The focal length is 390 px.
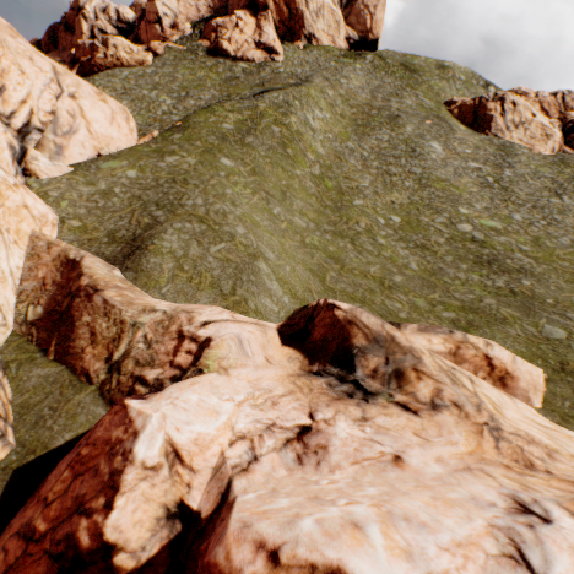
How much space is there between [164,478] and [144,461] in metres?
0.64

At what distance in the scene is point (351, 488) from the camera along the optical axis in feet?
29.1

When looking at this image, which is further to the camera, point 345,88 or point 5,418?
point 345,88

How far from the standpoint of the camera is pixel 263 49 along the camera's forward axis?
6536 centimetres

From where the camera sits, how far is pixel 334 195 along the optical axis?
34217 millimetres

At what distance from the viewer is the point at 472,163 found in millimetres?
45460

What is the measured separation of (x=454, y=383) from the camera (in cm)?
1426

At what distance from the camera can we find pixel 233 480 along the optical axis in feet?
30.5

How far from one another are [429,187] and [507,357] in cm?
2480

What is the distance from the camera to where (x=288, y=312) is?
66.0 ft

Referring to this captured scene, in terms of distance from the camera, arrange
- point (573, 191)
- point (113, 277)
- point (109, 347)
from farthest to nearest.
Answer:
point (573, 191), point (113, 277), point (109, 347)

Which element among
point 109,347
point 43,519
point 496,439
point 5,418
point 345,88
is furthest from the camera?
point 345,88

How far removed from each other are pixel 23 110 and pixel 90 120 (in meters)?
7.34

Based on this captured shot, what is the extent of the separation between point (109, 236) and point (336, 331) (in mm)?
13642

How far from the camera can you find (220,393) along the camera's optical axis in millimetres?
12499

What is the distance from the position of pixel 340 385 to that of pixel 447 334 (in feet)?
21.4

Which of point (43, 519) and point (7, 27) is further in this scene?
point (7, 27)

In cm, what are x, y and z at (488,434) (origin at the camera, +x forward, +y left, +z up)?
(1219, -622, -460)

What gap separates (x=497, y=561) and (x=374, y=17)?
88.3m

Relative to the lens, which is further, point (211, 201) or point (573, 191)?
point (573, 191)

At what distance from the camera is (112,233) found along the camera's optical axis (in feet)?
71.0

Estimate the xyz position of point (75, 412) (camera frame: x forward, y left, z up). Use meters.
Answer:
(13.67, 7.55, -4.50)

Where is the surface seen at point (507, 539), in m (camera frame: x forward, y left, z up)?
(6.74, -3.78, -4.35)
